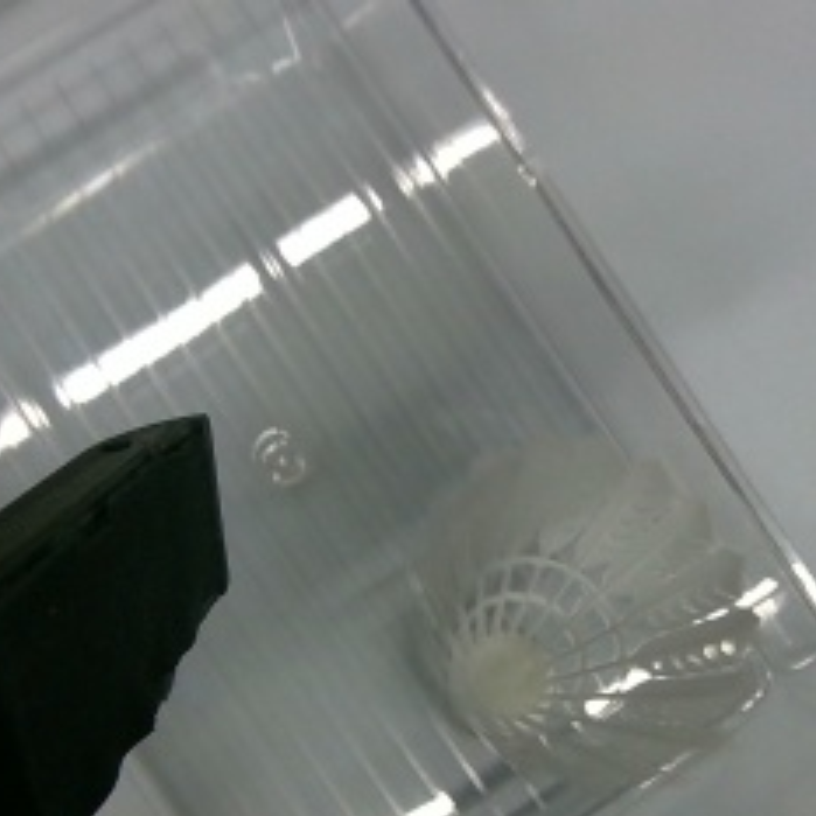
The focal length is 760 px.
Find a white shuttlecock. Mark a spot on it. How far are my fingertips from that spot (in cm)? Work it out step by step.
Where the fingertips would meet: pixel (586, 471), depth ≈ 11.4 cm
White shuttlecock: pixel (597, 663), depth ≈ 20.1 cm
Forward = object depth - fingertip depth = 20.1 - 11.4 = 8.7 cm
Right of the fingertips ≈ 1.0 cm
Down from the fingertips ≈ 5.7 cm
Straight-line distance = sqrt(forward^2 + right^2 + down^2) = sqrt(8.7^2 + 1.0^2 + 5.7^2) = 10.4 cm
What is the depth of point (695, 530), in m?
0.205
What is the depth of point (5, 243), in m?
0.193
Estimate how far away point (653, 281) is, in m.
0.205
